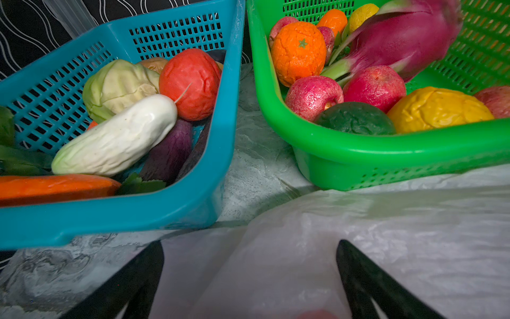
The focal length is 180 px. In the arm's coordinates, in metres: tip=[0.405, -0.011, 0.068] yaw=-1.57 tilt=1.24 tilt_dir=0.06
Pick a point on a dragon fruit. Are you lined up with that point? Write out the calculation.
Dragon fruit: pixel (408, 41)
Where the gripper would land if lowered vertically: (261, 277)
Gap right in the image ≈ 0.177 m
Gap up in the image ≈ 0.180 m
Image right, in the arm's axes = (cos(yaw), sin(yaw)) = (cos(-1.57), sin(-1.57)) = (0.001, -1.000)
Image up, in the arm's axes = (-sin(yaw), cos(yaw)) = (1.000, 0.001)
Move = gap right * image right + gap up * image up = 0.177 * (0.001, -1.000) + 0.180 * (1.000, 0.001) = (0.180, -0.177) m
New position = tip + move = (0.405, -0.011) + (0.180, -0.177) = (0.585, -0.188) m
Distance to move = sqrt(0.180^2 + (-0.177)^2) = 0.252 m
Lined up (within 0.02 m)? 0.252 >= 0.02, so no
